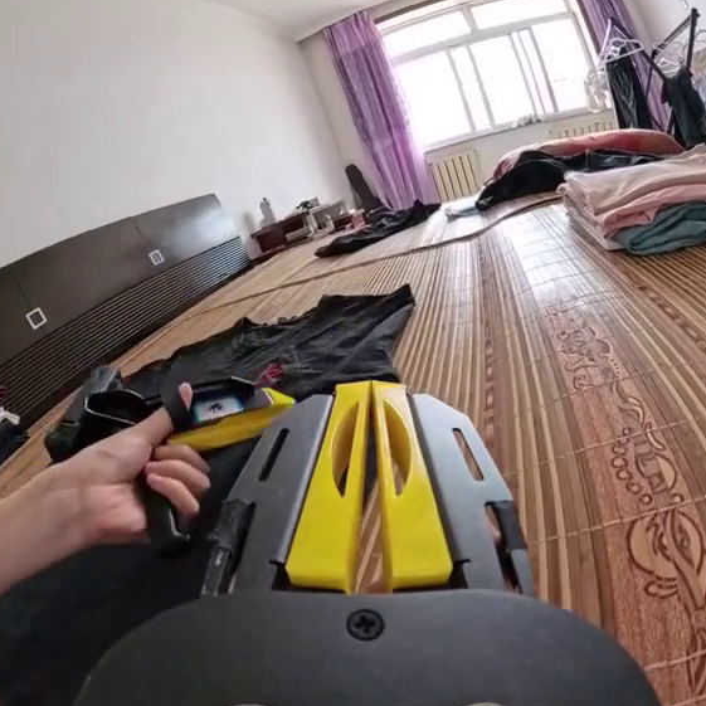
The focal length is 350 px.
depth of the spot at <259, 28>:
3.13 m
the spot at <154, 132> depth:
2.01 m
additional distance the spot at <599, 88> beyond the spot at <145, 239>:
0.99 m
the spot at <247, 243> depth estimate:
2.75 m
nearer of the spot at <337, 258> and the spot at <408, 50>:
the spot at <337, 258>
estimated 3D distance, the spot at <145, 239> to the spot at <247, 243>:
0.97 m
